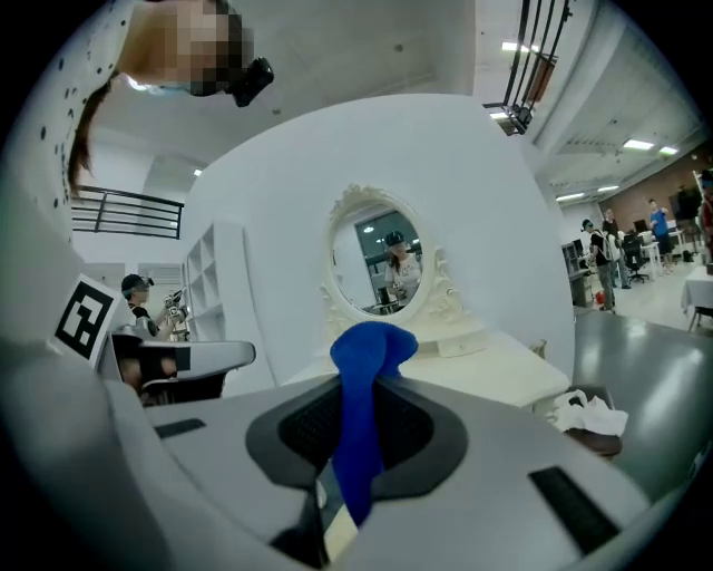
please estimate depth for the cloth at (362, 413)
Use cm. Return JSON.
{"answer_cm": 9.0}

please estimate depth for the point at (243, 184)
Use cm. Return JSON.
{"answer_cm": 119.0}

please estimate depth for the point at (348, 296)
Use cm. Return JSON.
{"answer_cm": 85.2}

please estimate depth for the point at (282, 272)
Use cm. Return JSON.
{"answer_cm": 101.1}

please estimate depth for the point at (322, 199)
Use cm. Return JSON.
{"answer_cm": 87.1}

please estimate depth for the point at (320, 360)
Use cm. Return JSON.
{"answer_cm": 75.7}

